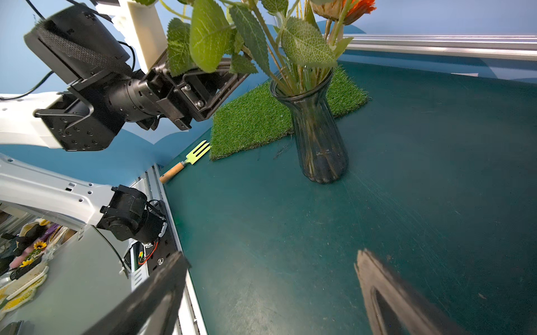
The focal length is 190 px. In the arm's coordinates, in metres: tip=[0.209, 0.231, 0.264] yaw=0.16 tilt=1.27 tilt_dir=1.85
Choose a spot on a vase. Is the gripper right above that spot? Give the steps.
Vase: pixel (323, 158)
Going straight down, the gripper lands at: (333, 329)
Error right in the image: about 0.045 m, ignoring height (the point only appears left of the landing spot because of the viewpoint)
Error up in the image: about 0.229 m
Image right, in the arm's axes = (cos(yaw), sin(yaw)) = (cos(0.16), sin(0.16)) = (0.987, 0.159)
Image up, in the arm's axes = (-sin(yaw), cos(yaw)) = (-0.159, 0.987)
Move = error right * image right + error up * image up = 0.045 * (0.987, 0.159) + 0.229 * (-0.159, 0.987) = (0.008, 0.233) m
Target = tip + move = (0.209, 0.231) + (0.008, 0.233) = (0.217, 0.464) m
Distance to move = sqrt(0.008^2 + 0.233^2) = 0.233 m
Lined up (within 0.02 m)? 0.233 >= 0.02, so no
